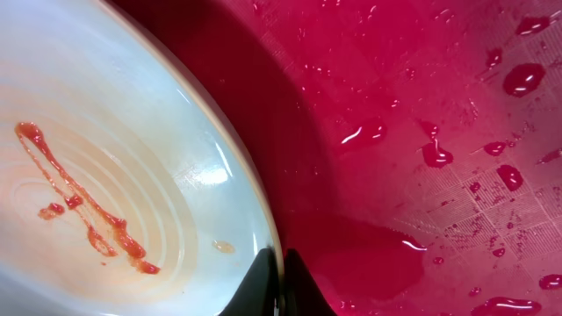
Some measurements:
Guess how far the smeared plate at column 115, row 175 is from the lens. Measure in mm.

95 mm

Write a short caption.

A white dish streaked with red sits by a wet red surface, with black gripper tips at its rim.

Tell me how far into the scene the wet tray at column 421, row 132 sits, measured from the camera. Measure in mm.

71 mm

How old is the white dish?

The photo doesn't show how old the dish is.

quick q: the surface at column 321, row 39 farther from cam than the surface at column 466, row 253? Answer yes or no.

no

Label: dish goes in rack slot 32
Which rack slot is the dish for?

The dish is for rack slot 32.

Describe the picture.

A white dish with reddish smears fills the left side, black gripper tips are at its edge, and a shiny red surface dotted with water drops covers the rest.

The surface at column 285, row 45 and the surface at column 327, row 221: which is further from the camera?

the surface at column 327, row 221

